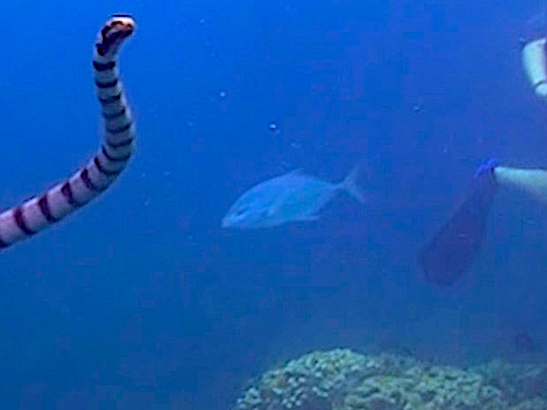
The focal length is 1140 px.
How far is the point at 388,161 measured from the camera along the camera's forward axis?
22.2 meters

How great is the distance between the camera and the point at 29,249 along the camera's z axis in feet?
65.4

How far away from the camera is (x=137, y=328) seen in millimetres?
16229

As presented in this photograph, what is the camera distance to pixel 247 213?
9686mm

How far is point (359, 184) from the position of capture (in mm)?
19771

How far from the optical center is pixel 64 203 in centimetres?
404

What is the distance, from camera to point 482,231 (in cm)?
998

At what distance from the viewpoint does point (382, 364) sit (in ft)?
26.8

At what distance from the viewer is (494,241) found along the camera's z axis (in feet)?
60.9
